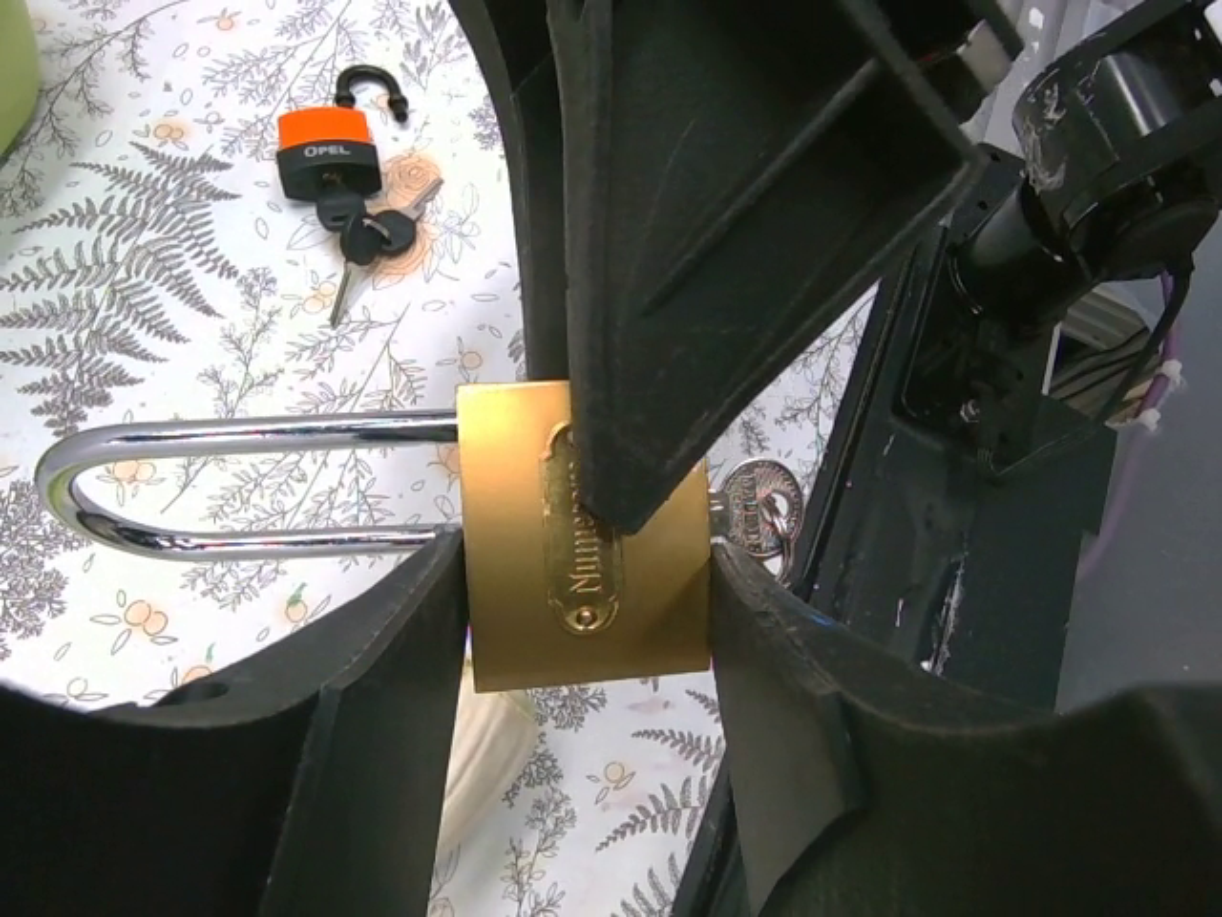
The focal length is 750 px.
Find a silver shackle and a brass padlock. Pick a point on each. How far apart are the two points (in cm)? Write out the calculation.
Silver shackle: at (86, 449), depth ≈ 13.3 cm
Brass padlock: at (575, 600), depth ≈ 13.5 cm
Gap in the image plane ≈ 9.2 cm
Depth gap = 13.5 − 13.3 = 0.2 cm
Straight-line distance = √(gap in the image plane² + depth gap²) = √(9.2² + 0.2²) = 9.2 cm
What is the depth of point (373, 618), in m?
0.10
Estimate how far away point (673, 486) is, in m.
0.12
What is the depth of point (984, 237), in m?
0.37
